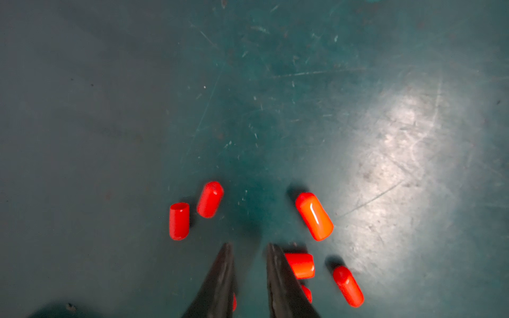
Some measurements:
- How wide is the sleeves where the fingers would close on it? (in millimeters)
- 12 millimetres.
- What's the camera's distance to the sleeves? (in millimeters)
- 91 millimetres.
